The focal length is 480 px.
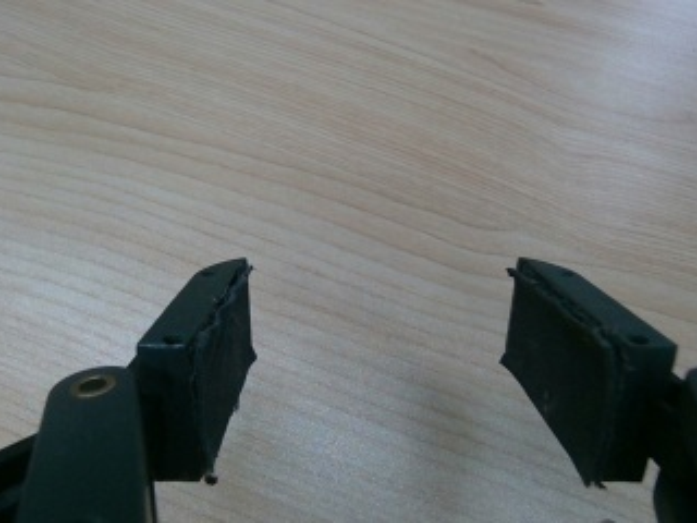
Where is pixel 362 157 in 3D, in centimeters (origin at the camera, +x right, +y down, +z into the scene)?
(0.5, -3.8, 17.2)

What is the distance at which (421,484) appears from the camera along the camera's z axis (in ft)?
0.379

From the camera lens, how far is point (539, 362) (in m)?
0.090

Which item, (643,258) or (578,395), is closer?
(578,395)

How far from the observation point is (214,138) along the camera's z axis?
172mm

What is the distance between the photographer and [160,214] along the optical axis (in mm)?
152

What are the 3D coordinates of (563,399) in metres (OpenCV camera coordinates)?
(0.037, 0.024, 0.082)

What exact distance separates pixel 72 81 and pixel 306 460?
167 mm

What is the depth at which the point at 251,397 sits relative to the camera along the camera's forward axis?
123 millimetres

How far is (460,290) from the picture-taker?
5.74 inches

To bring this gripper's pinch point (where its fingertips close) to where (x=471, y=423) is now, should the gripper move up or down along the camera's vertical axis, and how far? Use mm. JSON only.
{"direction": "down", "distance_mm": 36}

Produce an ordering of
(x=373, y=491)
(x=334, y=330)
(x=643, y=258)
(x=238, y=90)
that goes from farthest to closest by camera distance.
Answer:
1. (x=238, y=90)
2. (x=643, y=258)
3. (x=334, y=330)
4. (x=373, y=491)

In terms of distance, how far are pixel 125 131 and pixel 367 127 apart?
0.291 feet

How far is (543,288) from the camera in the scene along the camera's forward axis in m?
0.088

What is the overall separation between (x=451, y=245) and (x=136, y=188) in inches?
4.18

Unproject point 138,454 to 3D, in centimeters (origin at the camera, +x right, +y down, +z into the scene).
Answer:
(-2.4, 2.2, 5.4)

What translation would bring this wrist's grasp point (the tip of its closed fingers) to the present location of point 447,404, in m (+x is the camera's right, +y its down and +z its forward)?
(0.019, 0.032, 0.014)

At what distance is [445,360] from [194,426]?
0.080m

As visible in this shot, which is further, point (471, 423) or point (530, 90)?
point (530, 90)

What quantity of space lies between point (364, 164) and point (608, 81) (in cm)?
12.4

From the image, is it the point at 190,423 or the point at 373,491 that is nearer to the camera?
the point at 190,423

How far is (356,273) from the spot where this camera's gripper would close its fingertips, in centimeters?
3.4

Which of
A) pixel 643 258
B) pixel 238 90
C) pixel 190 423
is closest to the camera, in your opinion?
pixel 190 423

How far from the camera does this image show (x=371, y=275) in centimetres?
14.6

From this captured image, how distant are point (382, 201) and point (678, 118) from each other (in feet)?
0.452

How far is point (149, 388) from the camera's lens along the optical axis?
0.068 meters

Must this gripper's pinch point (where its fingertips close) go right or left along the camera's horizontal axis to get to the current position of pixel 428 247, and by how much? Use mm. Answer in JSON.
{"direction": "right", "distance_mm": 19}
